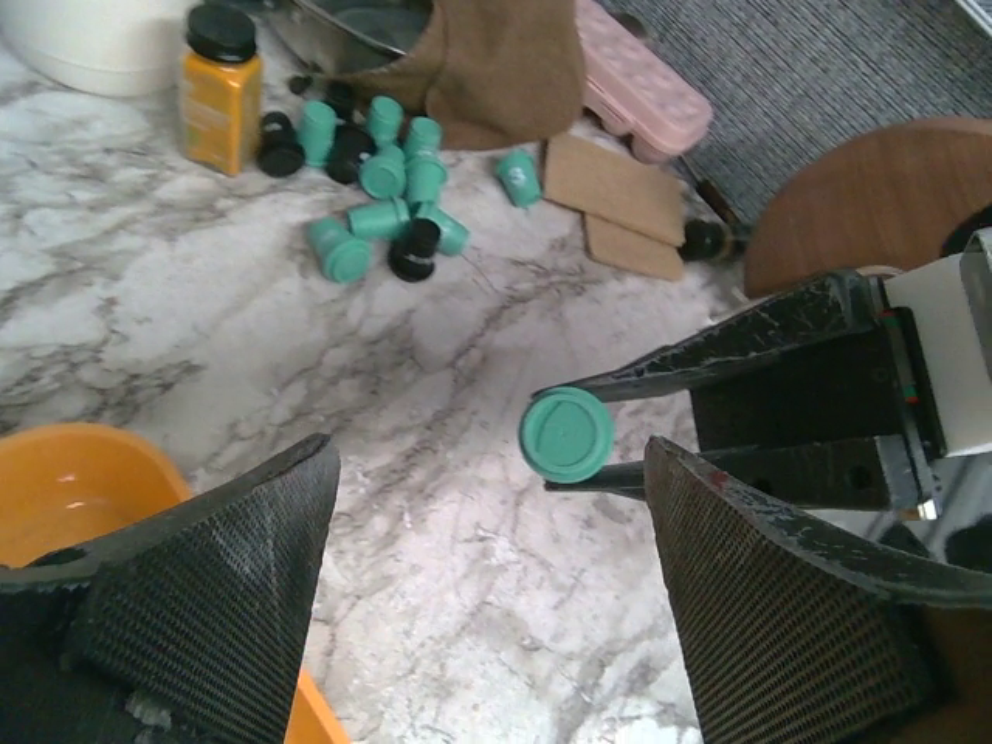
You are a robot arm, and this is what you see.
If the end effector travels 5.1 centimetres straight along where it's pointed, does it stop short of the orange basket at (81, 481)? Yes.
